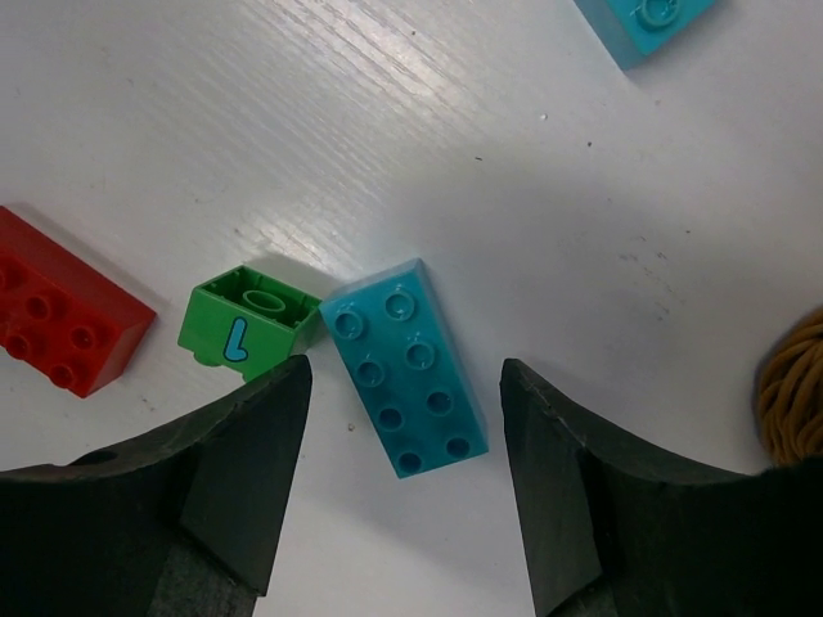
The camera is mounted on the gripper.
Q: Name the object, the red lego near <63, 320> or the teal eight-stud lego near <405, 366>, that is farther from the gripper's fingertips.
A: red lego
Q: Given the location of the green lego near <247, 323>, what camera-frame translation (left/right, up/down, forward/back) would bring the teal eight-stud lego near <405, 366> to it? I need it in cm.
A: left by 4.4, up by 1.3 and back by 0.8
